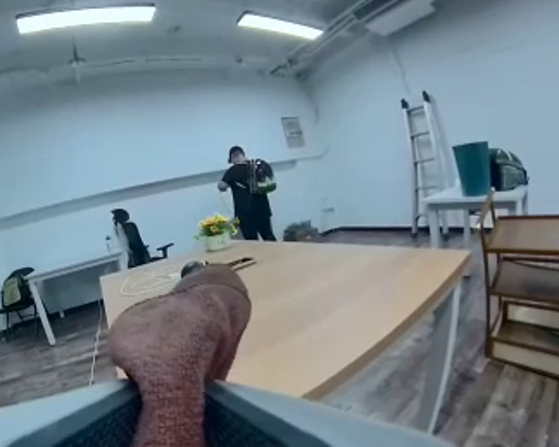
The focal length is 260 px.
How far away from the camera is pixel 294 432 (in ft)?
0.210

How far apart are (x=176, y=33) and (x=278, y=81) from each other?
83.45 inches

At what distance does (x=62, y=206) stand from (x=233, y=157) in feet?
7.296

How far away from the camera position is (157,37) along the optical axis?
2.745 meters

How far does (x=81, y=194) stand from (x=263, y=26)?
2879 mm

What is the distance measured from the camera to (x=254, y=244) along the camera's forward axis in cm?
124.9

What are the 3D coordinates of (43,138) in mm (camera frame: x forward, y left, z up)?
(2198, 2667, 1132)

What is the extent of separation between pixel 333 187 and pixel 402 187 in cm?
130.1

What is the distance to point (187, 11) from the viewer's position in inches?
99.91

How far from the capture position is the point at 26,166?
205.7cm

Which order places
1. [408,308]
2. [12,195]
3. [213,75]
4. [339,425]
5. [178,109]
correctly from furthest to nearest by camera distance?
[213,75]
[178,109]
[12,195]
[408,308]
[339,425]

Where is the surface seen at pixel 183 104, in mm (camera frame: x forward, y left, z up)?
(3409, 1245, 1732)

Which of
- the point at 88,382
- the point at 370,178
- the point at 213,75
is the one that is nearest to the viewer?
the point at 88,382

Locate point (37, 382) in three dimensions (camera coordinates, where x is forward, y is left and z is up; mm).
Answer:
(1092, 1615, -1153)

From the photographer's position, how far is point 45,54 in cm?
193.7

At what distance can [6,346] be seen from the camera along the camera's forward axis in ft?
4.928

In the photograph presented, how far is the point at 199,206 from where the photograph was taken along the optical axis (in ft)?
11.583

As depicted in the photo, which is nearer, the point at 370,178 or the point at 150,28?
the point at 150,28

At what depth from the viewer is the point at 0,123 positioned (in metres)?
1.838

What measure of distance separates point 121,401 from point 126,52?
3.769 m

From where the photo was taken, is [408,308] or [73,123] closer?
[408,308]

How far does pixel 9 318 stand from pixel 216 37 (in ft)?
15.294
